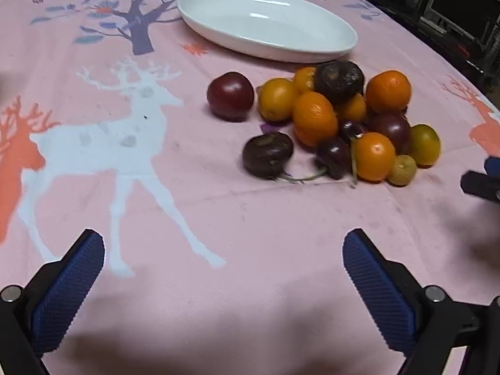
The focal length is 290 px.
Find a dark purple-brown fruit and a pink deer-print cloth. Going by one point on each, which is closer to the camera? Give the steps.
Dark purple-brown fruit: pixel (230, 95), depth: about 22.8 cm
Pink deer-print cloth: pixel (222, 330), depth: about 12.9 cm
Depths: 12.9 < 22.8
Answer: pink deer-print cloth
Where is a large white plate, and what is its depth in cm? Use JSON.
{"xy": [254, 22], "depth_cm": 40.1}
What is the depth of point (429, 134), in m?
0.219
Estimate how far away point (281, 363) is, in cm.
11.7
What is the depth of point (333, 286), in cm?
14.9
